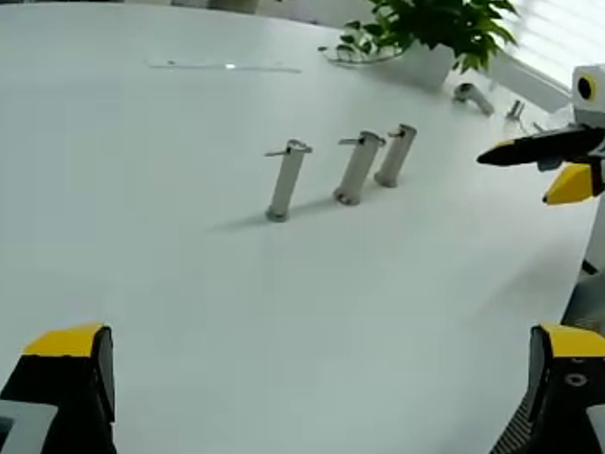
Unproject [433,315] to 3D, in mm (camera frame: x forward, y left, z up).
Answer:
(245, -91, -65)

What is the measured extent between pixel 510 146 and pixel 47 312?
1.236ft

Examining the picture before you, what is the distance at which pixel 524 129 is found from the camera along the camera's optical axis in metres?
0.91

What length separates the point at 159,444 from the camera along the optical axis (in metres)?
0.13

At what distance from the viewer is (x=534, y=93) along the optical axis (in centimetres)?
195.8

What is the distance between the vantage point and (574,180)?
262 millimetres

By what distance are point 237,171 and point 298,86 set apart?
1.013 feet

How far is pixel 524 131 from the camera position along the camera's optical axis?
34.46 inches

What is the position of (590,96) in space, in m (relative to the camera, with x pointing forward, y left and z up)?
(0.256, -0.275, 0.112)

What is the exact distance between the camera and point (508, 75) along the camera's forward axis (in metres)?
2.07

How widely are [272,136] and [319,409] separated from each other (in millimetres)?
297

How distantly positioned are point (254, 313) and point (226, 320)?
0.058ft

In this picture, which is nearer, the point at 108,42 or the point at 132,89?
the point at 132,89

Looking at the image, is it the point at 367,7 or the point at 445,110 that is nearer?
the point at 445,110

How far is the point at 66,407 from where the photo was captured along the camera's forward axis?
6.6cm

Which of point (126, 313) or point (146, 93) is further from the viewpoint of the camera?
point (146, 93)

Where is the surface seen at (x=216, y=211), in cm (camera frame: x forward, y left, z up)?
(27.2, 6.4, 1.1)

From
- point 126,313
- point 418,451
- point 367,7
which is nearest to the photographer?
point 418,451

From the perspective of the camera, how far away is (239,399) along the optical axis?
16.5cm

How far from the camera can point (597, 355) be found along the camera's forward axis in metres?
0.08

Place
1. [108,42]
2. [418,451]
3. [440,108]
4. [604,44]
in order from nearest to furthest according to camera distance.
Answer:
[418,451] < [108,42] < [440,108] < [604,44]

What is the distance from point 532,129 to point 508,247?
84.1 cm

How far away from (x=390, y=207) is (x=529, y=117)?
44.74 inches
